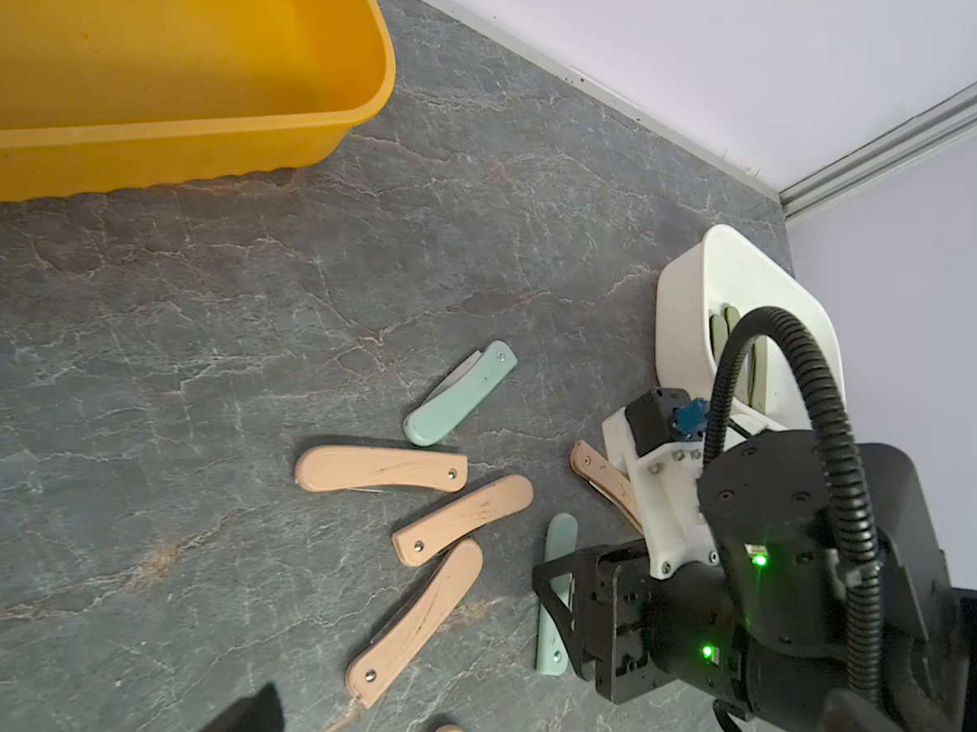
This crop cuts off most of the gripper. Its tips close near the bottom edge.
Prompt: How far forward until the jaws are level with the black ribbed hose at (817, 388)?
A. 0.175m B. 0.078m C. 0.117m
Response: B.

Prompt: Sideways and up-down adjustment to point the claw at the black ribbed hose at (817, 388)?
A. left 0.079m, down 0.025m B. left 0.079m, up 0.025m C. right 0.079m, down 0.025m D. right 0.079m, up 0.025m
Response: D.

